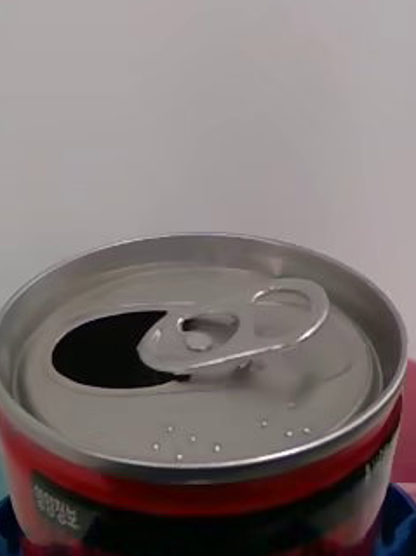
Pixel (11,131) — depth (meters)? No need to be exact. Just the number. 0.31
need distance pixel (11,131) to pixel (201,216)
(in meters) No need to be exact. Just the number. 0.12
Is pixel (54,81) more distant from the camera than 0.7m? Reply YES or NO. NO
Farther one, pixel (201,216) or pixel (23,155)? pixel (201,216)
Check whether the distance from the camera to pixel (100,180) is below 0.1m. Reply YES or NO. NO
Can you tell how far pixel (110,183) is from the camera (meters)? No need to be exact. Just the number. 0.35
Could you estimate how far pixel (103,150) is from the camera (meters)? No need to be exact. Just the number. 0.34
